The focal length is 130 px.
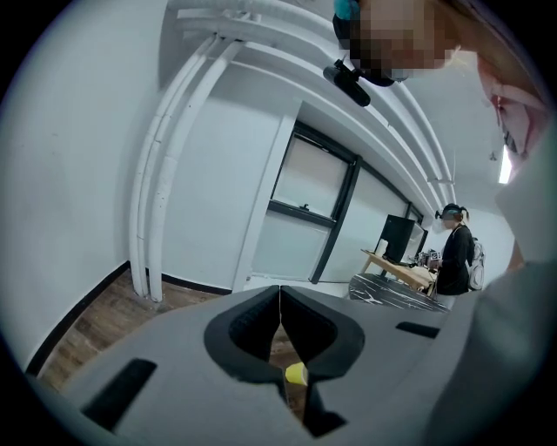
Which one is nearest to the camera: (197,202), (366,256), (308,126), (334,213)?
(197,202)

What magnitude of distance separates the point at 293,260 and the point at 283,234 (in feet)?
1.14

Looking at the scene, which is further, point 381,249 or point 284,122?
point 381,249

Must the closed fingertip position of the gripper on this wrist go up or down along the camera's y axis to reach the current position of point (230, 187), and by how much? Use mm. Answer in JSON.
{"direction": "up", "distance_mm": 287}

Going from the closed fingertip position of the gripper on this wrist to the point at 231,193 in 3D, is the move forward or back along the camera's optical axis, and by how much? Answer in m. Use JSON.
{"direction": "forward", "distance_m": 0.764}

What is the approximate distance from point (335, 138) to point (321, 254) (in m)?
1.34

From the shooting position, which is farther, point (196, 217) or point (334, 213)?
point (334, 213)

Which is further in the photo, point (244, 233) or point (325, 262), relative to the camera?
point (325, 262)

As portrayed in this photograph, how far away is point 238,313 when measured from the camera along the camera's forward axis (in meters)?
0.07

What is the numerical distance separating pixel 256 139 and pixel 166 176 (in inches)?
24.16

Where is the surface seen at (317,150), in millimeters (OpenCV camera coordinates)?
(419, -751, 1255)

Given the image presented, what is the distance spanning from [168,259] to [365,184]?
7.350 ft

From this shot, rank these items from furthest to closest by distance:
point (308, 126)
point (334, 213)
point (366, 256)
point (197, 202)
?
point (366, 256)
point (334, 213)
point (308, 126)
point (197, 202)

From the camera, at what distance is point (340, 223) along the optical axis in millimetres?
1454

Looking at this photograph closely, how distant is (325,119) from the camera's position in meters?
0.96

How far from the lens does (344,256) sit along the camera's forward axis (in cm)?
165.1

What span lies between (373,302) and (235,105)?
135.0cm

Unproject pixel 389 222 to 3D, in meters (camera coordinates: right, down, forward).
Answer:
(1.260, 0.010, 1.218)

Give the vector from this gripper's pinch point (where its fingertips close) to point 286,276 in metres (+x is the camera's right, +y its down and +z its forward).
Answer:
(0.106, 0.605, 1.397)

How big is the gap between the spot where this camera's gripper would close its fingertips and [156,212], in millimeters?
820

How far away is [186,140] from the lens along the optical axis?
2.323 ft

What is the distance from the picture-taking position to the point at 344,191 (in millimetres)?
1415

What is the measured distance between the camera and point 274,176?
0.92m

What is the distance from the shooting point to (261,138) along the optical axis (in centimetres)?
83.2

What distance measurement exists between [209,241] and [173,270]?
0.44 meters

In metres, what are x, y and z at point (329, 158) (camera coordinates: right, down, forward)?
(0.571, -0.698, 1.307)

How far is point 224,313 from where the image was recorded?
64mm
